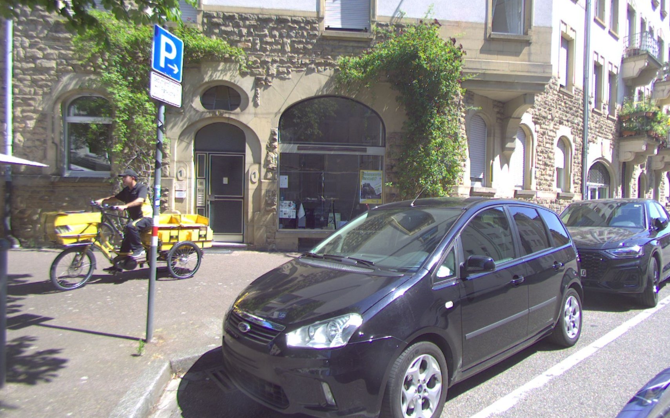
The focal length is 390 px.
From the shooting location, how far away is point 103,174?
975 cm

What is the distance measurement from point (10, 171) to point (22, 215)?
1020 mm

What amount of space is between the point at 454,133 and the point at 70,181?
9558 mm

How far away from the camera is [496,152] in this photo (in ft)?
37.4

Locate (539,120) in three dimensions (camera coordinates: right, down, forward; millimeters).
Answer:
(6844, -2865, 12974)

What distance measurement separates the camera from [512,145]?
11529 millimetres

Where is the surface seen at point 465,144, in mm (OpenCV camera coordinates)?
(3272, -1569, 9790)

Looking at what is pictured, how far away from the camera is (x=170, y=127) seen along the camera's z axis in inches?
376

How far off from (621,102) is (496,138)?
37.2 feet

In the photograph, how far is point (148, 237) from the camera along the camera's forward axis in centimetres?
626

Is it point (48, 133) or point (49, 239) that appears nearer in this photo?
point (49, 239)

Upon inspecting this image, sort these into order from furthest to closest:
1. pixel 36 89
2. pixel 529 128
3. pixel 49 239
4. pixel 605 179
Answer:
1. pixel 605 179
2. pixel 529 128
3. pixel 36 89
4. pixel 49 239

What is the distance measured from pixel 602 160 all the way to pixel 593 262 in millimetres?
14623

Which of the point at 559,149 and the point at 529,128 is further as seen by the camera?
the point at 559,149

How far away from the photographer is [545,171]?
523 inches

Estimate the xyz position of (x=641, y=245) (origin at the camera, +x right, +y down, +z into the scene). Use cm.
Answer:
(445, 52, 568)

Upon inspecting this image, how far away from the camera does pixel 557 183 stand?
13984 millimetres

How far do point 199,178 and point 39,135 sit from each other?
381 cm

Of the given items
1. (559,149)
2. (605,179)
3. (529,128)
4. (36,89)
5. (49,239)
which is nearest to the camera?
(49,239)

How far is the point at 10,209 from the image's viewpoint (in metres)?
9.09

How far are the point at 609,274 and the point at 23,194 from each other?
12032 millimetres

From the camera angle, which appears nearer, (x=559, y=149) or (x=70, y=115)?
(x=70, y=115)

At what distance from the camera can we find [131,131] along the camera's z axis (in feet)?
30.8
